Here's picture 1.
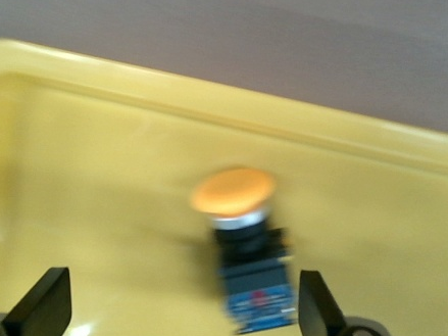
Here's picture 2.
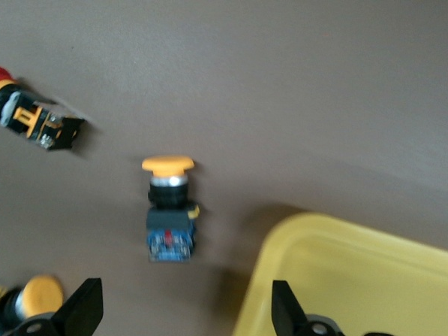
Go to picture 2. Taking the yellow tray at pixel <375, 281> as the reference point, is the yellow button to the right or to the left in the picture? left
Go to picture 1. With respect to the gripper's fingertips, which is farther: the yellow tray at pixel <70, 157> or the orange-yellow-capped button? yellow tray
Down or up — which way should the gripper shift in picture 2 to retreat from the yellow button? up
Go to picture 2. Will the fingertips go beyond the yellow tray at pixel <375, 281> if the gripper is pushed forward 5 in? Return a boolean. true
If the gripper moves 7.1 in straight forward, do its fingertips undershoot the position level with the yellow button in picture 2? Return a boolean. false
